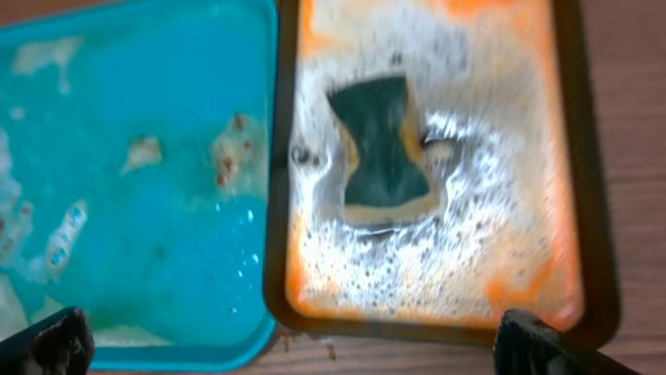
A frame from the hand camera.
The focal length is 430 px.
Please estimate how far the dark green sponge lies ahead of the gripper tips along its pointing axis. (in metres)
0.182 meters
Are you pointing at the dark green sponge closely enough that the miss is under 0.024 meters?
no
